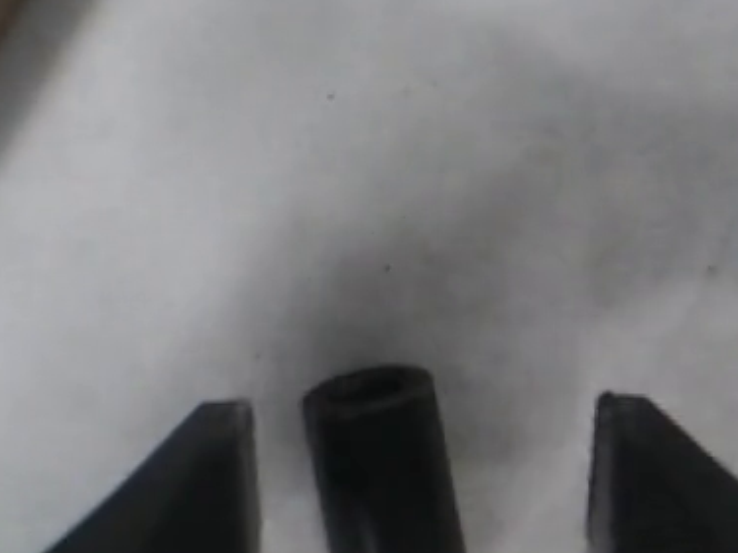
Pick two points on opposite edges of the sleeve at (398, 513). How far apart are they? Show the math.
Actual size ~ 1.7 cm
Opposite edges: (326, 528), (455, 503)
Size in pixels = sqrt((455 - 326)**2 + (528 - 503)**2) = 131 px
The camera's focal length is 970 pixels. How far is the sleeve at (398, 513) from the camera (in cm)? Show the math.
Depth = focal length * actual size / size in pixels = 970 * 1.7 / 131 = 12.6 cm
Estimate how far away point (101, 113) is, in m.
0.124
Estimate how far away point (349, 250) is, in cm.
13.0
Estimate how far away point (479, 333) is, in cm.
13.3
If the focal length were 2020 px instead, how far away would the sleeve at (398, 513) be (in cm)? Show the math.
Depth = focal length * actual size / size in pixels = 2020 * 1.7 / 131 = 26.2 cm
